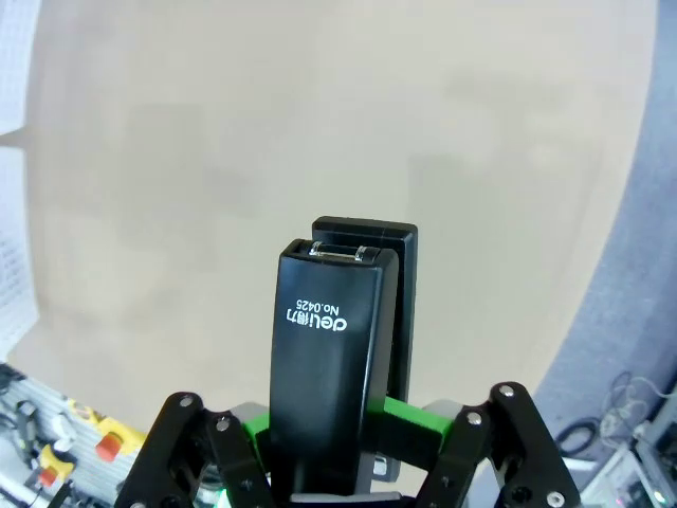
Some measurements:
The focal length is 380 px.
Estimate how far the surface at (248,336) lies from the stapler at pixel (330,350) in the physical scene. Answer in a sentence. Answer: The Euclidean distance from the stapler at pixel (330,350) to the surface at (248,336) measures 23.0 cm.
How far off is the stapler at pixel (330,350) from whoever took this picture? Answer in a sentence. Answer: The stapler at pixel (330,350) appears at a camera distance of 9.6 cm.
How far back from the lens is the surface at (250,180)? Answer in a sentence. Answer: Relative to the camera, the surface at (250,180) sits at a depth of 26.0 cm.
Distance of the surface at (248,336) from the lens? Answer in a sentence. Answer: Along the camera's viewing axis, the surface at (248,336) is 31.0 cm out.
What depth does the camera see the surface at (114,23) at? Answer in a sentence. Answer: The z-distance from the camera to the surface at (114,23) is 21.9 cm.
What distance separates the surface at (80,160) from the camera? Tell me briefly. Answer: The surface at (80,160) is at a depth of 26.4 cm.
Which is the more distant of the surface at (590,372) and the surface at (431,202)? Answer in a sentence. Answer: Comparing the surface at (431,202) and the surface at (590,372), the more distant object is the surface at (590,372).
how far away is the surface at (263,209) from the camera in this shot
Answer in a sentence. Answer: By my estimate, the surface at (263,209) is 26.7 cm from the camera.
